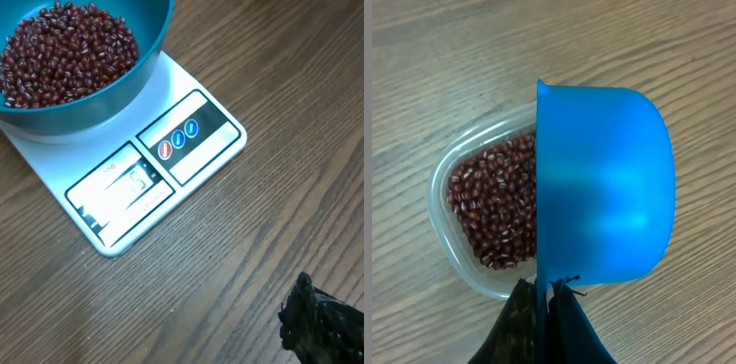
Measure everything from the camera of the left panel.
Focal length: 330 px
Input: does the scale at (149, 172) exceed 0.4 m in distance from the camera
Output: No.
Input: How far from the camera would you say the surface at (99, 110) is? Give it in meters. Round it. Answer in a sentence.
Output: From the lens, the surface at (99, 110) is about 0.20 m away.
Input: At what distance from the camera does the surface at (194, 198) appear? Give it in meters. Round it. Answer in a sentence.
Output: The photo places the surface at (194, 198) at a depth of 0.27 m.
Input: I'm trying to figure out how much farther back the surface at (276, 189) is than the surface at (52, 301). Any idea? Give it in meters. Round it. Answer in a sentence.
Output: The camera's distance to the surface at (276, 189) is greater than its distance to the surface at (52, 301) by 0.04 m.
